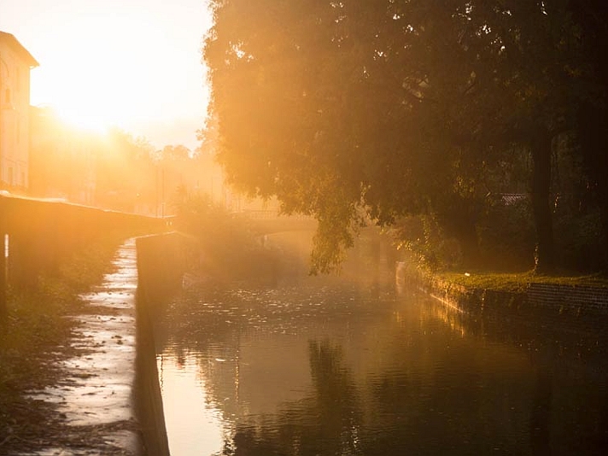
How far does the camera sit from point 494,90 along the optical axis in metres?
22.8

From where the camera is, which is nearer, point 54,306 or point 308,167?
point 54,306

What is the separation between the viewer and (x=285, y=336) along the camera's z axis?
917 inches

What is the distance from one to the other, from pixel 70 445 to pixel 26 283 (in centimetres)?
770

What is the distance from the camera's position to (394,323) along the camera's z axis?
86.9 feet

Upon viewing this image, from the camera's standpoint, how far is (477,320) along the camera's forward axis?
84.8 ft

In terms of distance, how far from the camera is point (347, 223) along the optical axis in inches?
1057

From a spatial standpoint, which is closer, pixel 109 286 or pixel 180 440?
pixel 180 440

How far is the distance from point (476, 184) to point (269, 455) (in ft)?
55.7

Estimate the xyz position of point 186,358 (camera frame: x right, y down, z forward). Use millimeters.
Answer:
(-2495, 2768, 19044)

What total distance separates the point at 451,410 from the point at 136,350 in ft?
25.0

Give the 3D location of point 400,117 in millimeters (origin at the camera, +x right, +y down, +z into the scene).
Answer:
(2461, -2834, 23004)

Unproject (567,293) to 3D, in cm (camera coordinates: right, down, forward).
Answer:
(653, 162, 2228)

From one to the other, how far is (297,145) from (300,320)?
5.21 m

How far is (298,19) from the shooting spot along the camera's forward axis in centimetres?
2433

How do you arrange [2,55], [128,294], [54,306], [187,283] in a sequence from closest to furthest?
[54,306] → [128,294] → [187,283] → [2,55]

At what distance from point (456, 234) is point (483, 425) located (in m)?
21.2

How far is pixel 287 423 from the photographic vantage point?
13483mm

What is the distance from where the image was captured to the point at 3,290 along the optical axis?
8.77m

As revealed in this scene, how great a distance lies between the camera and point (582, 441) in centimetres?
1228

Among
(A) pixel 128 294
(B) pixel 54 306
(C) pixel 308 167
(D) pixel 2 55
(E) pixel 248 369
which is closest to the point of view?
(B) pixel 54 306

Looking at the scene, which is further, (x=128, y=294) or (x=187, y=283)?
(x=187, y=283)

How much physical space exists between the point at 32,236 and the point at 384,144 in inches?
474
